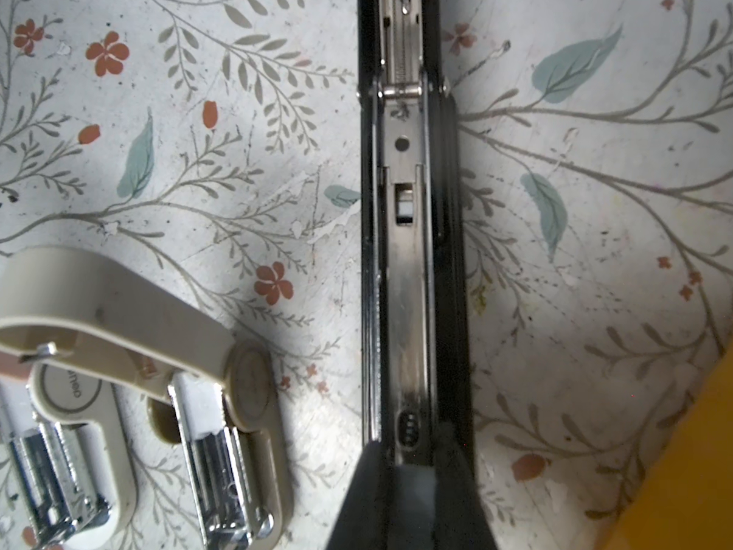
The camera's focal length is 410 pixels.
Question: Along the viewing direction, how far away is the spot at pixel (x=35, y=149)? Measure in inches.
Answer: 6.7 inches

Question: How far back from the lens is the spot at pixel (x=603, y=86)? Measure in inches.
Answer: 4.7 inches

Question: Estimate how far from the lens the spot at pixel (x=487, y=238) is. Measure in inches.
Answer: 5.2 inches

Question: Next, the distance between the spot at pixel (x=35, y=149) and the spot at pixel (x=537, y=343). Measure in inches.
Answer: 7.8 inches

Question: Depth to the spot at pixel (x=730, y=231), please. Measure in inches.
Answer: 4.5 inches

